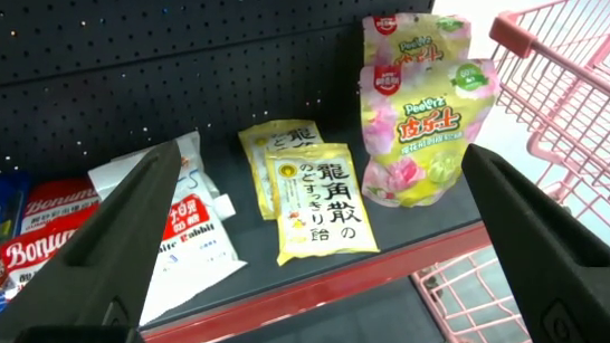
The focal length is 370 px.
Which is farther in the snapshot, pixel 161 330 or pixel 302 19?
pixel 302 19

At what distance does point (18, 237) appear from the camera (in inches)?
17.43

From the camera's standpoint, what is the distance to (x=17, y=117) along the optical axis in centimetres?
48.5

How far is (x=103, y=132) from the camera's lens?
54.3 centimetres

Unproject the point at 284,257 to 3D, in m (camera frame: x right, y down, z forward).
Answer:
(-0.027, 0.109, 0.467)

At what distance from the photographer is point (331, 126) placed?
0.64 m

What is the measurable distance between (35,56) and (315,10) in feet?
1.21

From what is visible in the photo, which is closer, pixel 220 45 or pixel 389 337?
pixel 220 45

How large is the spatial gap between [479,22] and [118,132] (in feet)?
7.45

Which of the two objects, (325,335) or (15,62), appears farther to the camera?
(325,335)

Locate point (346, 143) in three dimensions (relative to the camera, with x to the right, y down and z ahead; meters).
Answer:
(0.068, -0.045, 0.611)

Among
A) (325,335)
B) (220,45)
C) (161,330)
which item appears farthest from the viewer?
(325,335)

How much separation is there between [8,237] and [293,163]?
15.34 inches

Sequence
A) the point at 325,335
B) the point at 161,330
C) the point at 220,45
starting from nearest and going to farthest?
1. the point at 161,330
2. the point at 220,45
3. the point at 325,335

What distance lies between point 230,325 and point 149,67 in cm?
35.9

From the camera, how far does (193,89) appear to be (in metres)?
0.55

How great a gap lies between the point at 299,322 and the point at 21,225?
0.54 metres

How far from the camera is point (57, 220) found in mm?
456

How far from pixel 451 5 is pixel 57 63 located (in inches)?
96.25

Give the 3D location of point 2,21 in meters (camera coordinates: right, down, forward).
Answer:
(-0.345, -0.171, 0.412)

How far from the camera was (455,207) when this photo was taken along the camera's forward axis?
1.766ft

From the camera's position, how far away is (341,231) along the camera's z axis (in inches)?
19.17

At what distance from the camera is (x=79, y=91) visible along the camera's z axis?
49.2 cm
